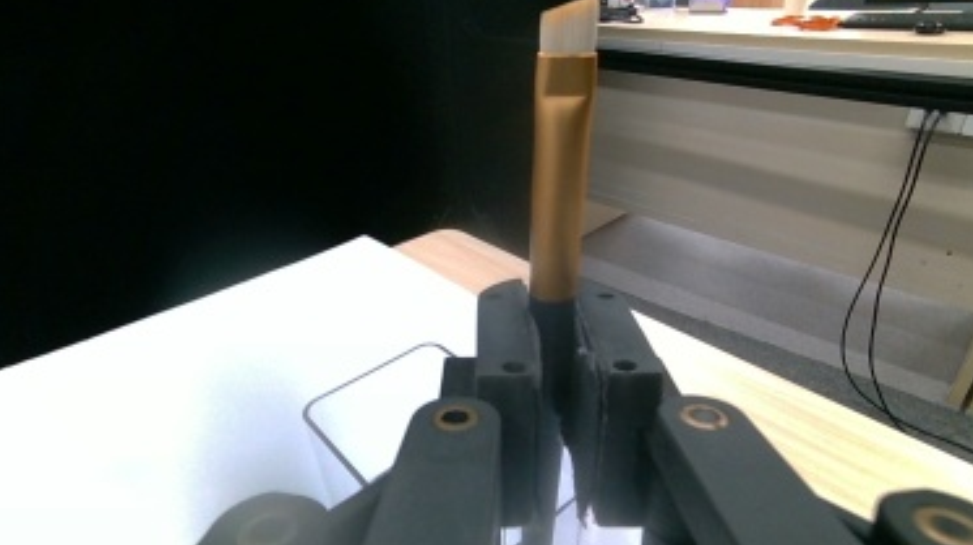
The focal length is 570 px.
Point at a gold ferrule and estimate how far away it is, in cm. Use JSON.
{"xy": [569, 126], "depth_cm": 8.2}
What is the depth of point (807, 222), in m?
1.234
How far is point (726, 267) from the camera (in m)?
1.758
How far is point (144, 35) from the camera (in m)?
0.681
